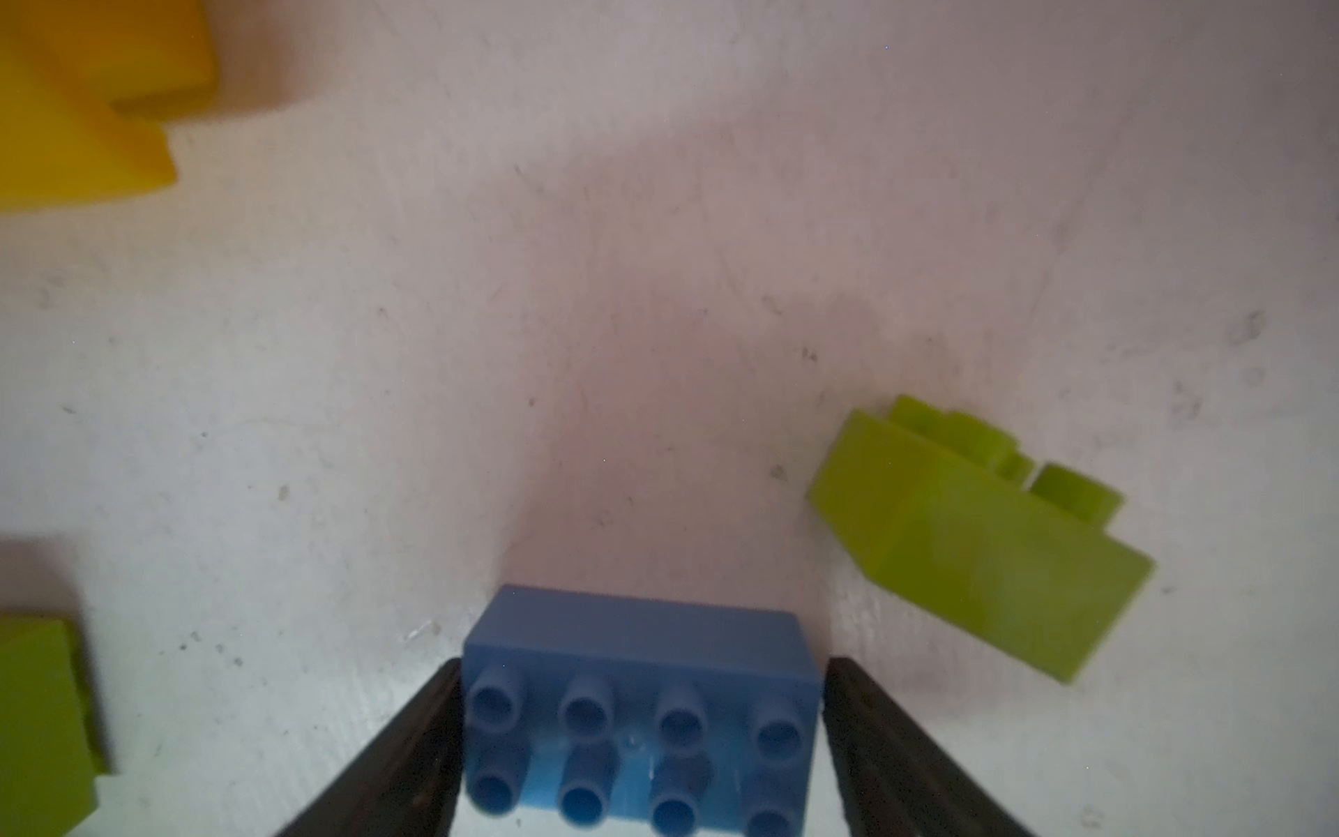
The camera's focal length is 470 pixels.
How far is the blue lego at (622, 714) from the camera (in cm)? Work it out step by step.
Physical span ≈ 6.0 cm
Endpoints: (466, 699), (814, 733)
Apparent span = √((814 − 466)² + (733 − 699)²) = 350 px
Depth = focal length × physical span / apparent span = 470 × 6.0 / 350 = 8.1 cm
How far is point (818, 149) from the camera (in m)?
0.082
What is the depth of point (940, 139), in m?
0.080
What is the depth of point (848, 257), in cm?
8.5
